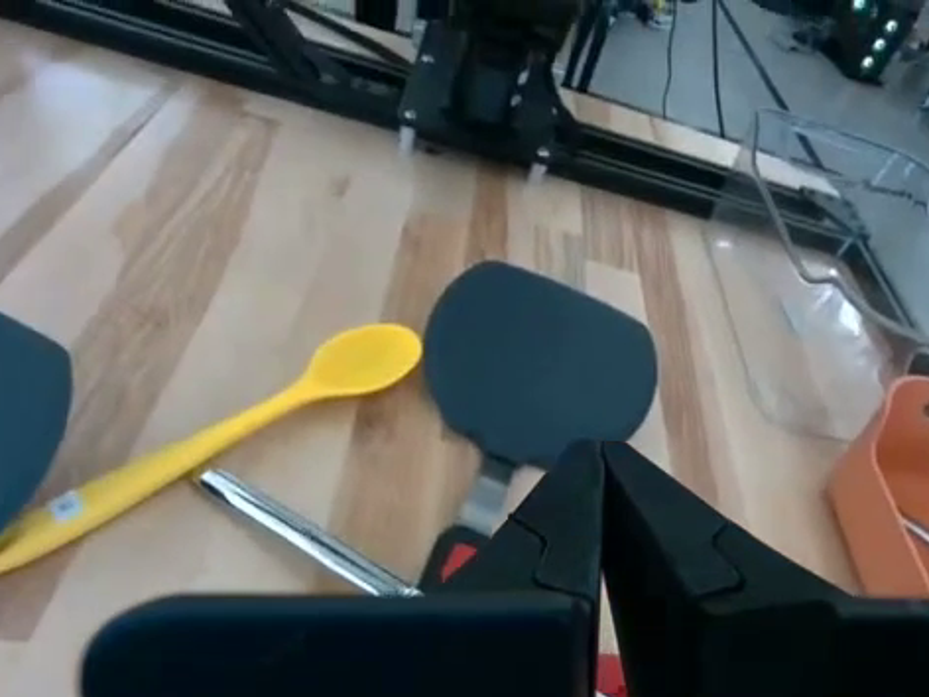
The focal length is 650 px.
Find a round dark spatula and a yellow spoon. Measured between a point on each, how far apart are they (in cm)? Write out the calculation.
Round dark spatula: at (542, 361), depth ~ 35.1 cm
Yellow spoon: at (363, 361), depth ~ 32.7 cm
Offset in the image plane ~ 9.1 cm
Depth offset = 35.1 - 32.7 = 2.4 cm
Straight-line distance = sqrt(offset in the image plane**2 + depth offset**2) = sqrt(9.1**2 + 2.4**2) = 9.4 cm
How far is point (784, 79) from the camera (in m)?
3.843
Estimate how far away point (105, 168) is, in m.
0.383
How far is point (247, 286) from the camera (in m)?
0.356
